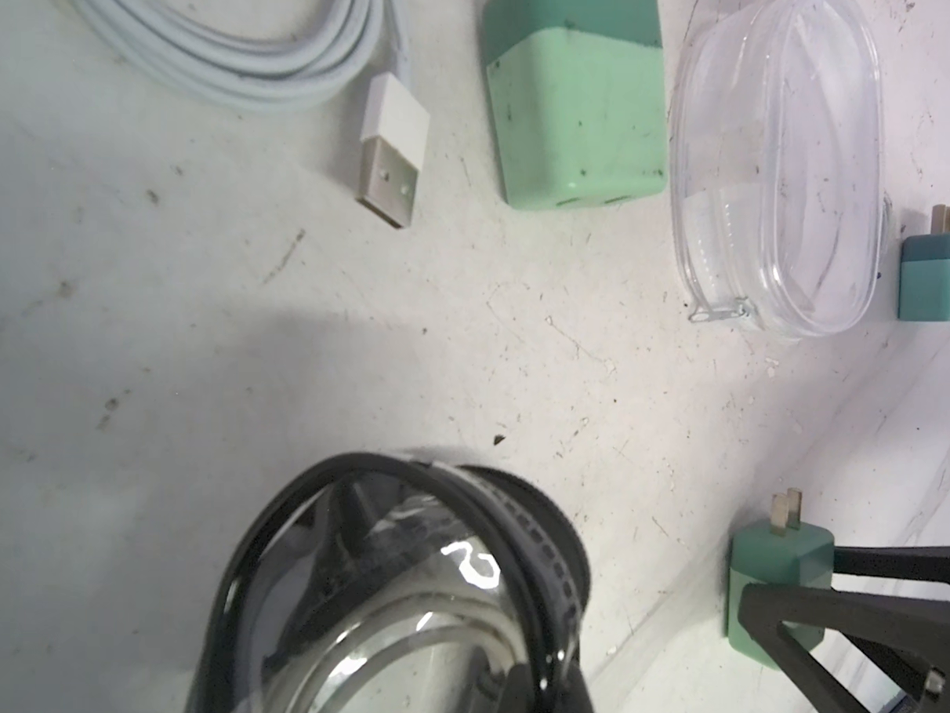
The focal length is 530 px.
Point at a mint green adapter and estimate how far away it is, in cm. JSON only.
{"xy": [574, 70], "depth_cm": 11.7}
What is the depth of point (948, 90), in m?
0.34
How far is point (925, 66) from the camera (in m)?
0.31
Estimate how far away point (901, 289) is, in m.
0.31
